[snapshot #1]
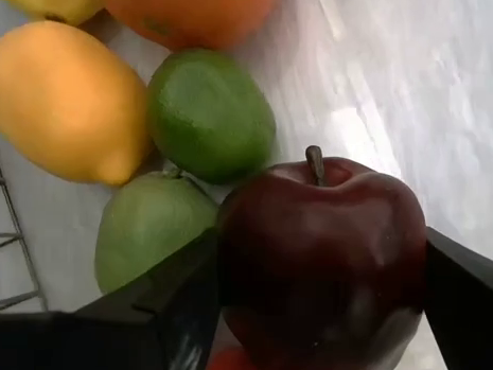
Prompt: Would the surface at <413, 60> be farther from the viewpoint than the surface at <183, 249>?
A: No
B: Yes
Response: B

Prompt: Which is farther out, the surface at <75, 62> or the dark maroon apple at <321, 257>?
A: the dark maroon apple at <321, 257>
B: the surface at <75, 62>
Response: B

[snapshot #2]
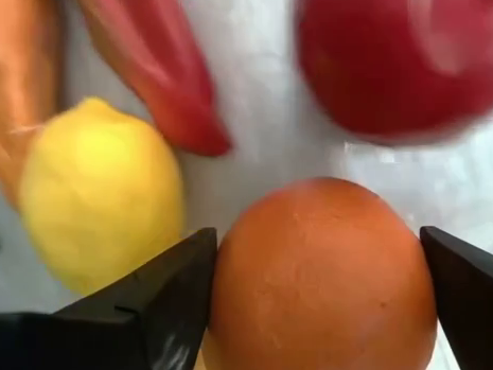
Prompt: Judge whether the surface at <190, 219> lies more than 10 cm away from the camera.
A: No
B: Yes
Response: B

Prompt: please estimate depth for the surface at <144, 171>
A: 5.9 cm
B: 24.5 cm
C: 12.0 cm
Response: C

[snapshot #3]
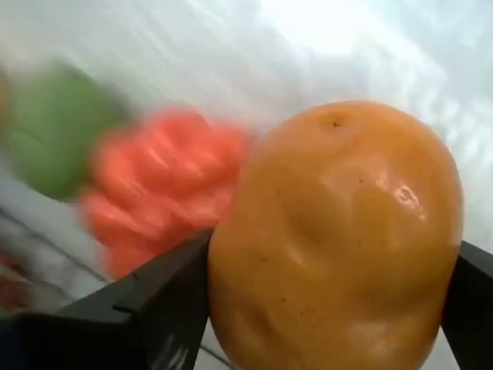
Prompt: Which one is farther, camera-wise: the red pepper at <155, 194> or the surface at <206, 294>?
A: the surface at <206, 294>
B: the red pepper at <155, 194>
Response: B

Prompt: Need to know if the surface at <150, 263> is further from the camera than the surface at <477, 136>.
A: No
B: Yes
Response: A

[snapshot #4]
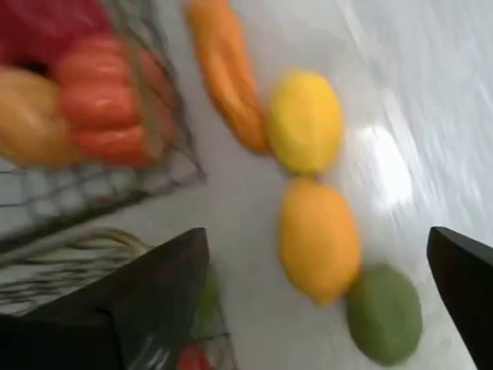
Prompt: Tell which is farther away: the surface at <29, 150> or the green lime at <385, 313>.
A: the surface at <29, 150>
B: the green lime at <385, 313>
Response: A

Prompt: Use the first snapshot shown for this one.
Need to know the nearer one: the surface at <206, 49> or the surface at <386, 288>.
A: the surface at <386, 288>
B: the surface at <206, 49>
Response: A

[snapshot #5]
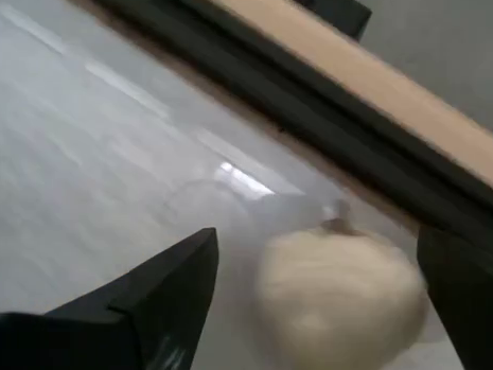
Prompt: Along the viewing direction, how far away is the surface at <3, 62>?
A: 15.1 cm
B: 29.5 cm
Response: A

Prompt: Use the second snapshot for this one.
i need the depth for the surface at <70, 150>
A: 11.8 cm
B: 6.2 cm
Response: A

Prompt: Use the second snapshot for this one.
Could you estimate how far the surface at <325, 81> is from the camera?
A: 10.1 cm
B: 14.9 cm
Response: A

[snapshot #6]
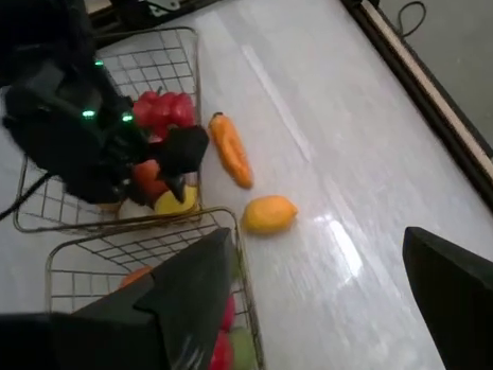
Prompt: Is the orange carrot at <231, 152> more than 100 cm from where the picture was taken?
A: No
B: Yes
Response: A

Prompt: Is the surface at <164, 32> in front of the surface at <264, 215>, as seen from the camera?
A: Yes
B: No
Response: B

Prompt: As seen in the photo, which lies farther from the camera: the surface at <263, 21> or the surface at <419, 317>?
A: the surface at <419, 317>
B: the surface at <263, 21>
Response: B

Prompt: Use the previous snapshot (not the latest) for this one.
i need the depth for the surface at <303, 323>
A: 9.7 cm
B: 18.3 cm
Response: A

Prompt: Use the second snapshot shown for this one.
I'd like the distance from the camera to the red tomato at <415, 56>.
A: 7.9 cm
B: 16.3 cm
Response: A

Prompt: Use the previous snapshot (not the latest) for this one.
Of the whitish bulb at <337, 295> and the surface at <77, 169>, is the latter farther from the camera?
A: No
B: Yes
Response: B

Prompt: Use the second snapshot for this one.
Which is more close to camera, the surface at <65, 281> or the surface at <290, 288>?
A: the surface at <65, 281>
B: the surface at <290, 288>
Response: B

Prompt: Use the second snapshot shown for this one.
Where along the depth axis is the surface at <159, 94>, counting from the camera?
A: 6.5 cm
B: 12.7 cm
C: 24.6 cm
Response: B

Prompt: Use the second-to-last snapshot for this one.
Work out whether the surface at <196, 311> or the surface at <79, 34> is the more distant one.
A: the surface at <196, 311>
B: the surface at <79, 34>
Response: B

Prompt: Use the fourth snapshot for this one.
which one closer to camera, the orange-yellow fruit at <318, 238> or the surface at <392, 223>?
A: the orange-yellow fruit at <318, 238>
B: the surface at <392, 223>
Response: A

